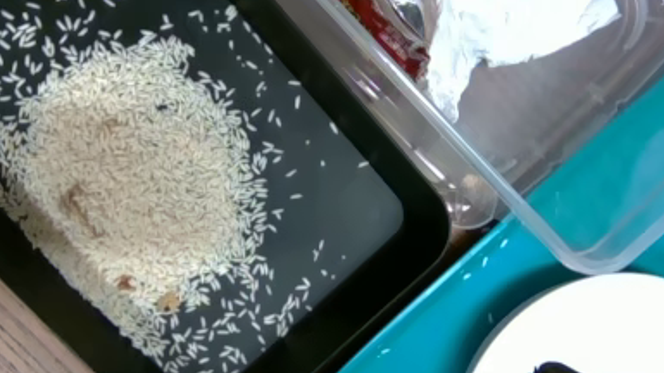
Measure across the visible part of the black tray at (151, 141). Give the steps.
True span: about 20.0 cm
Opposite edges: (1, 276), (287, 19)
Span in the image = sqrt((287 - 1)^2 + (276 - 19)^2) = 385 px
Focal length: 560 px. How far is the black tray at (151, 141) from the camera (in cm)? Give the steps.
Depth = focal length * true span / span in the image = 560 * 20.0 / 385 = 29.1 cm
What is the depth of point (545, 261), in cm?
33.2
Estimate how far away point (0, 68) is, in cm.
29.5
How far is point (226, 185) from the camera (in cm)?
31.1
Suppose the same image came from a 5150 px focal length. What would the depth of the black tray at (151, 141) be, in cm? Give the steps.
Depth = focal length * true span / span in the image = 5150 * 20.0 / 385 = 267.5 cm
